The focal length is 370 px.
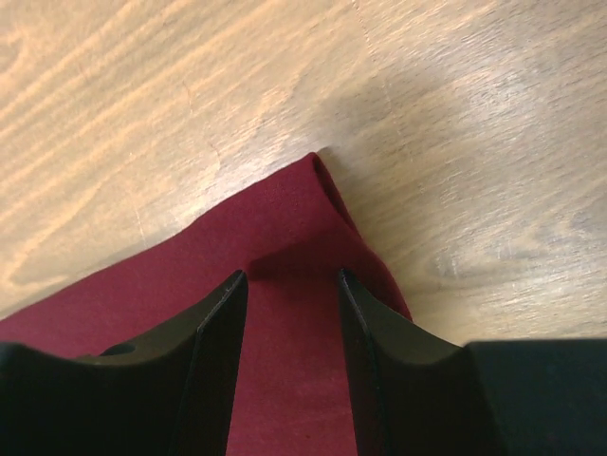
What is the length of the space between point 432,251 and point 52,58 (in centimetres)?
18.7

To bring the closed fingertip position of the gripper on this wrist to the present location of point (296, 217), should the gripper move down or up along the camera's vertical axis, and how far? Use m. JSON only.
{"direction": "up", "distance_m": 0.025}

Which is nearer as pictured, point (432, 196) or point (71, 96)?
point (432, 196)

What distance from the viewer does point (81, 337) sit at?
20.2cm

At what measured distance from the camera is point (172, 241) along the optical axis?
17.1 cm

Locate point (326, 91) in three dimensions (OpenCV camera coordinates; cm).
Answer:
(0.8, -5.2, 13.9)

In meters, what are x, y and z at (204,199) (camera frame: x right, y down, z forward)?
(-0.045, -0.013, 0.164)

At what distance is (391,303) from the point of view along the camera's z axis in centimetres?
14.8

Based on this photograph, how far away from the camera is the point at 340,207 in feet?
0.48

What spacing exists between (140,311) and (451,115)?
0.17m

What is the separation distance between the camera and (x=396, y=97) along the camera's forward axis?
0.435ft

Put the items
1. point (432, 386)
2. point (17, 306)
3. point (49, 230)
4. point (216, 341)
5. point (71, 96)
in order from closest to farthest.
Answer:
point (432, 386) < point (216, 341) < point (71, 96) < point (49, 230) < point (17, 306)

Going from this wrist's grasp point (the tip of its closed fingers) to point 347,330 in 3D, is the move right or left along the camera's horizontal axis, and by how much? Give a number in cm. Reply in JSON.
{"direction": "right", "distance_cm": 1.9}

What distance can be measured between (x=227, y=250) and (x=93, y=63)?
0.10 metres

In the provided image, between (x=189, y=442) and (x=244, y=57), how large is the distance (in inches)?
5.11

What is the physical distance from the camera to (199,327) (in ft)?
0.30

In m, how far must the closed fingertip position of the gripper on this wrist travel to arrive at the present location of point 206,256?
0.04

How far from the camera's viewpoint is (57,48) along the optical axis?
0.543 ft

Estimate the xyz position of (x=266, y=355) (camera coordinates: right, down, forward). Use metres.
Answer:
(-0.018, 0.058, 0.171)

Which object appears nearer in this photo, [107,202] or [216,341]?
[216,341]

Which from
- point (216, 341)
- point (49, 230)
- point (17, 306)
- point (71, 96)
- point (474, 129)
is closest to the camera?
point (216, 341)

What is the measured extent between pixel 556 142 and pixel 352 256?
8.0 centimetres

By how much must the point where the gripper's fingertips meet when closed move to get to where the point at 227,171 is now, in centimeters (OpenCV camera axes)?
(-2.7, -4.4, 0.9)

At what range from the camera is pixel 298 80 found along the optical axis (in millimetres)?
141

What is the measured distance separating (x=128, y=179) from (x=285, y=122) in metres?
0.08

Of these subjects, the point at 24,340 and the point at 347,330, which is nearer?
the point at 347,330

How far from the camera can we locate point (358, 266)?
5.83 inches
